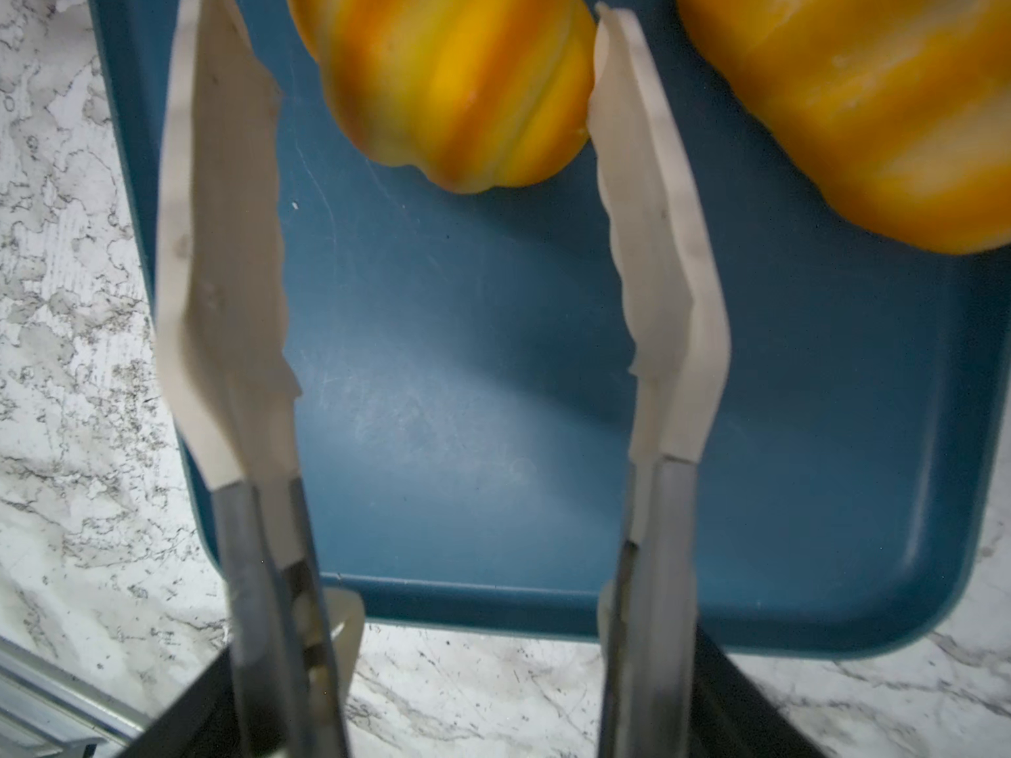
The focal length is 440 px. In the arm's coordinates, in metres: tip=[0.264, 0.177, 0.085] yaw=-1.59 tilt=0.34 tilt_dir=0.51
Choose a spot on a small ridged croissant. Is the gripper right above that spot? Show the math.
Small ridged croissant: pixel (451, 79)
Spot straight below the gripper: (504, 462)
Gap right in the image ≈ -0.008 m
Gap up in the image ≈ 0.104 m
Image right, in the arm's axes = (cos(yaw), sin(yaw)) = (cos(-1.59), sin(-1.59)) = (-0.019, -1.000)
Image up, in the arm's axes = (-sin(yaw), cos(yaw)) = (1.000, -0.019)
Move = gap right × image right + gap up × image up = -0.008 × (-0.019, -1.000) + 0.104 × (1.000, -0.019) = (0.104, 0.006) m
Target = tip + move = (0.264, 0.177) + (0.104, 0.006) = (0.368, 0.183) m
Distance to move = √(0.104² + 0.006²) = 0.104 m
Lined up (within 0.02 m)? 0.104 ≥ 0.02, so no
